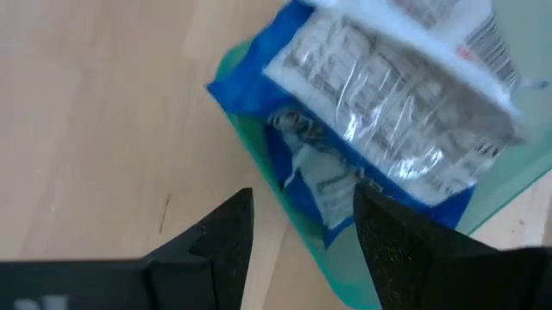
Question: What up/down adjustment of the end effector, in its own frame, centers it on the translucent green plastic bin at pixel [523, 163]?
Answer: down: 27 millimeters

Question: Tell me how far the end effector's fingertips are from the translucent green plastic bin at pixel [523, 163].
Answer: about 216 millimeters

